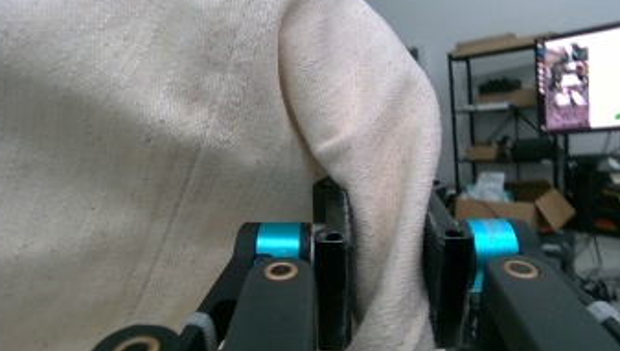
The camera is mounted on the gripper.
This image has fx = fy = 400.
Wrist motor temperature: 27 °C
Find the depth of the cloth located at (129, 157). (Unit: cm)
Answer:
14.6
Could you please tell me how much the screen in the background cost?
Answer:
Sorry, the photo can't show that.
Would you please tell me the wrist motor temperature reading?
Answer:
It's 27 °C.
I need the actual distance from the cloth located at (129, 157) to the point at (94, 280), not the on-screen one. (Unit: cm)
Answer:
4.7
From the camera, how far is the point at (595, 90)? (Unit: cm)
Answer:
138.1
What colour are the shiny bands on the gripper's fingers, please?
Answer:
The shiny bands on the gripper's fingers are bright turquoise blue.
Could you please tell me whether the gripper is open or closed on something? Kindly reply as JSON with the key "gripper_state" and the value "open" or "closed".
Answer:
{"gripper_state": "closed"}
